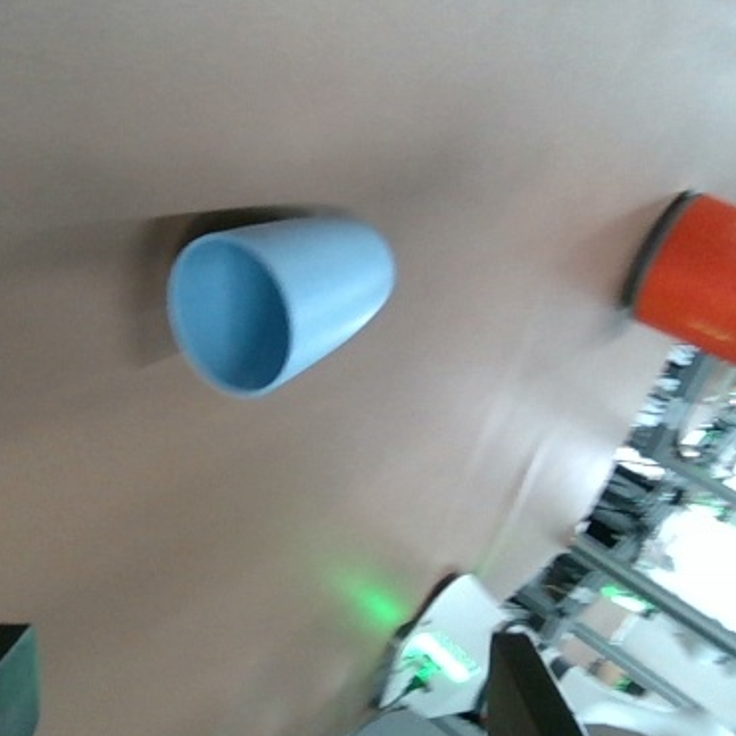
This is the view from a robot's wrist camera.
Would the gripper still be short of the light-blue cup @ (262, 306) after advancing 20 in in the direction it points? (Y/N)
N
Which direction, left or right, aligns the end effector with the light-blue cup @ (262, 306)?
Left, no doubt.
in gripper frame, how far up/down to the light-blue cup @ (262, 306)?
Shift 3.2 in up.
